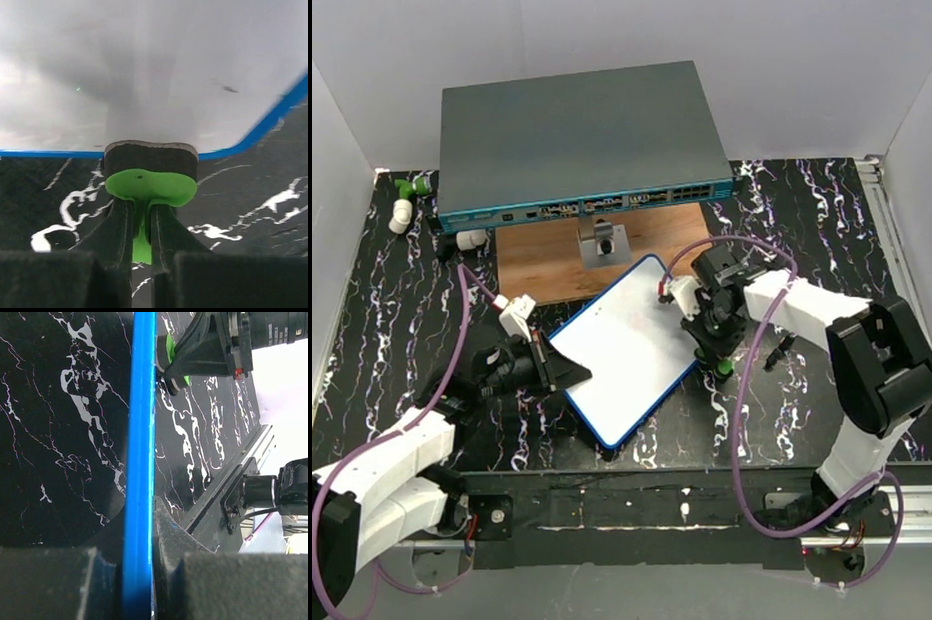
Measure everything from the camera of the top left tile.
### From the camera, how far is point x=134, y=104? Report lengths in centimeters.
10cm

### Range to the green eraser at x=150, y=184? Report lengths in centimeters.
12cm

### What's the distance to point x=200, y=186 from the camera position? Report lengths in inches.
6in

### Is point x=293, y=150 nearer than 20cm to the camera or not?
Yes

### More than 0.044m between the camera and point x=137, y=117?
Yes

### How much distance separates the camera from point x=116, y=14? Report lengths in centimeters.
8cm

